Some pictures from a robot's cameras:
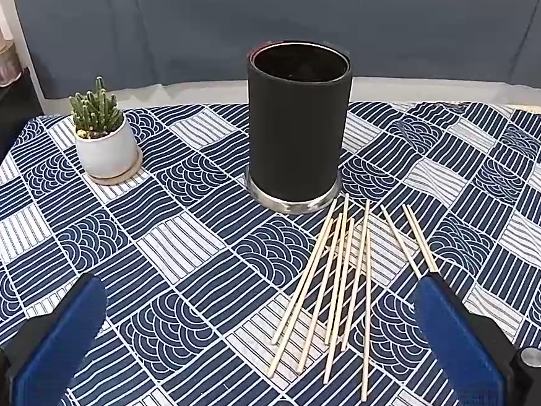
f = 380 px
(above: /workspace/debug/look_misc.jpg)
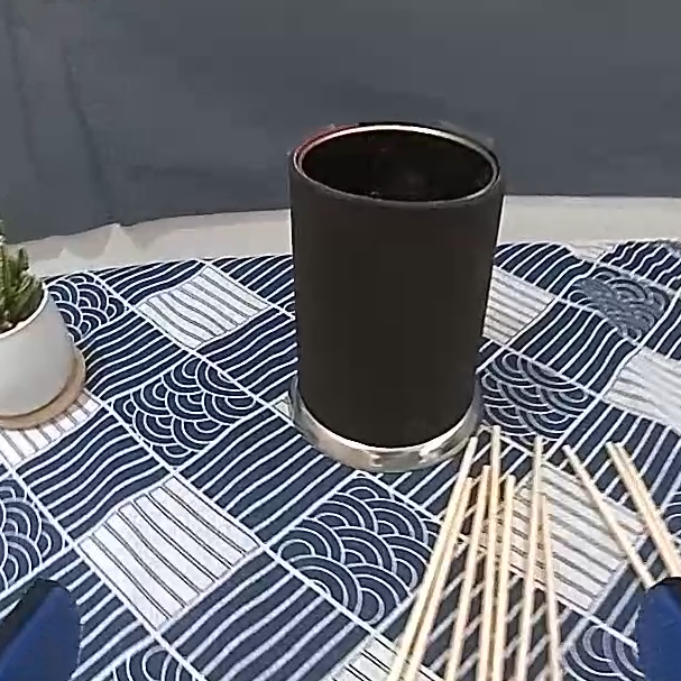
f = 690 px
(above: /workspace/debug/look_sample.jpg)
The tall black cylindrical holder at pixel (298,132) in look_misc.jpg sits 14.7 in from the camera.
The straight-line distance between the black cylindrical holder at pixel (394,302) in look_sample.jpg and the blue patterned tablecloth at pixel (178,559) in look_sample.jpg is 6.8 in.
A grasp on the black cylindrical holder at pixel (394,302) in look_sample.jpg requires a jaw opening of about 3.9 in.
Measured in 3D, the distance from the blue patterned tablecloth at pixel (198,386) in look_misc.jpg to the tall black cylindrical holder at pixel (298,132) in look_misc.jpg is 10.1 in.
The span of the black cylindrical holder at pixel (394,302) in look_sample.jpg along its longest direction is 7.8 in.
